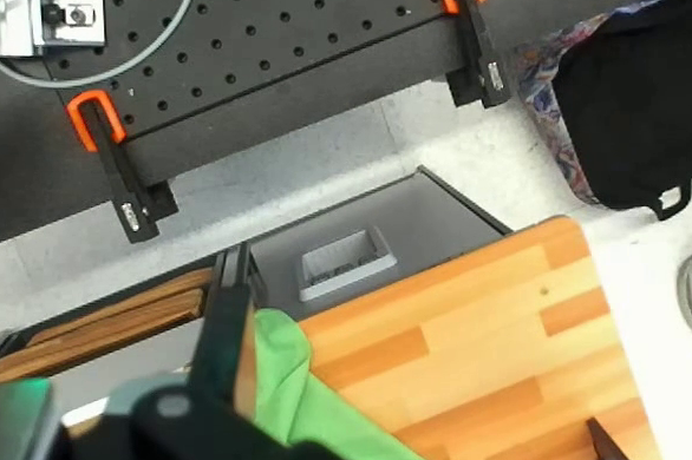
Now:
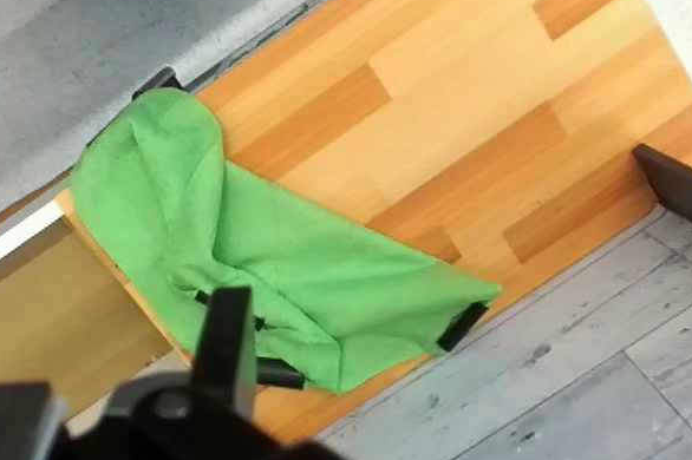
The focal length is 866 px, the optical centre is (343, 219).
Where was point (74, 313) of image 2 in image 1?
hidden
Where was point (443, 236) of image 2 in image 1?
[444, 453]
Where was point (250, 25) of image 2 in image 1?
[307, 200]
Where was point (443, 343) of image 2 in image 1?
out of view
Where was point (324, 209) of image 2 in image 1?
[368, 418]
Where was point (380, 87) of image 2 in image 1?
[424, 344]
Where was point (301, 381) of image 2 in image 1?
out of view
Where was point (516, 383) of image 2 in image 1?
out of view
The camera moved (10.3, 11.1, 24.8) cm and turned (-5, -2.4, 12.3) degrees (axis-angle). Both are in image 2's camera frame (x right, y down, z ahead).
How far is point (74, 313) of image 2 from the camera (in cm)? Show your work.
Match in image 1: hidden, so can't triangulate
Estimated depth ≈ 70.0 cm
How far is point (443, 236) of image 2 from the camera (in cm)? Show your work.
Match in image 1: (444, 453)
Lens distortion: small
Without the rotation = (444, 453) rotated by (5, 2.4, -12.3) degrees = (518, 345)
Parallax in y = 345 − 236 = 109 px
Pixels from centre = 345 − 219 = 126 px
Depth = (focal length × move down − pixels from centre × move ahead) / parallax = (866 × 11.1 − 126 × 24.8) / 109 = (9612.6 − 3124.8) / 109 = 6487.8 / 109 = 59.5 cm
